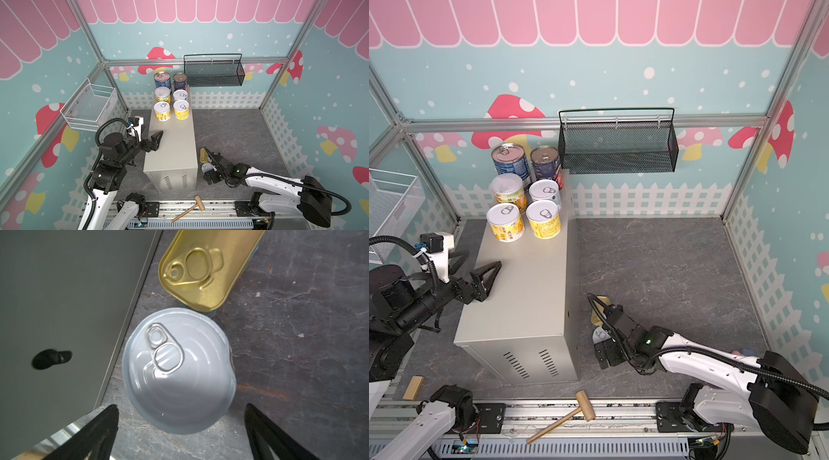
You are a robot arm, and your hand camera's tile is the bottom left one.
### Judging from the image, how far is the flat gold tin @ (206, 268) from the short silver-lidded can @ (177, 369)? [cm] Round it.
7

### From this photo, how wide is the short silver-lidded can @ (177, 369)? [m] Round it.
0.07

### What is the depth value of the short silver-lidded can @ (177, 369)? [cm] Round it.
8

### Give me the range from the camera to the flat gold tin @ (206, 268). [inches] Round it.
4

